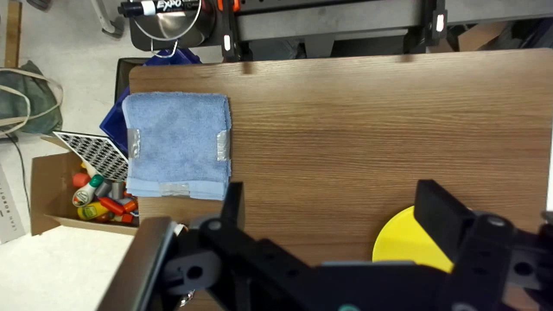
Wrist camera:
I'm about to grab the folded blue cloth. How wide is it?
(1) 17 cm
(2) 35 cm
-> (1) 17 cm
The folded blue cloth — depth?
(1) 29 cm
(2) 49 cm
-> (2) 49 cm
